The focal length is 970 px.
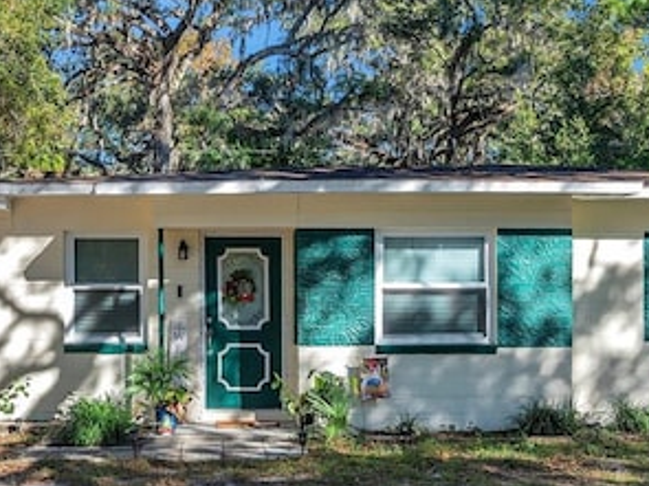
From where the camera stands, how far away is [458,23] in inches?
938

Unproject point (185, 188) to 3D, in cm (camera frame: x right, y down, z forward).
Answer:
(-138, -54, 963)

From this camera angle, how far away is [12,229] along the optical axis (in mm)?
10792

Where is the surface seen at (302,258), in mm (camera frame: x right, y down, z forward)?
(-236, 168, 10268)

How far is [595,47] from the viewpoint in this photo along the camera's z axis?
80.0 feet

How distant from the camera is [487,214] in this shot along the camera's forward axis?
10.5m

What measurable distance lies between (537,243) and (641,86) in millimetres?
16640

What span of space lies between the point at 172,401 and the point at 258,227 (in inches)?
81.4

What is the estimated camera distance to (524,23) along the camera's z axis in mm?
23872

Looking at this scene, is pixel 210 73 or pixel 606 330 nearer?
pixel 606 330

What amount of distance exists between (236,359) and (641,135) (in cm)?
1628

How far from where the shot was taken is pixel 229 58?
26.9 metres

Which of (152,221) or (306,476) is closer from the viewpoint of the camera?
(306,476)

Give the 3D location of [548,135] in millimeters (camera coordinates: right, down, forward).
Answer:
(5533, -2639, 24460)

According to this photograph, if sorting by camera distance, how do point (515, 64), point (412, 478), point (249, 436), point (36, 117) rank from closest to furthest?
point (412, 478) < point (249, 436) < point (36, 117) < point (515, 64)

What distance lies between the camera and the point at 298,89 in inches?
983

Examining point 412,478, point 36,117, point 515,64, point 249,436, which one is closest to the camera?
point 412,478

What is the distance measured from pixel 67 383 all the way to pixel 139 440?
170 cm

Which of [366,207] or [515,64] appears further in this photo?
[515,64]

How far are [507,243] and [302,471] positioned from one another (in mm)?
3592

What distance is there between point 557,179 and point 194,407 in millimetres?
4631

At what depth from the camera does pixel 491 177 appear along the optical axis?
10341mm

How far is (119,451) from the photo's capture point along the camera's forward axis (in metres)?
9.08
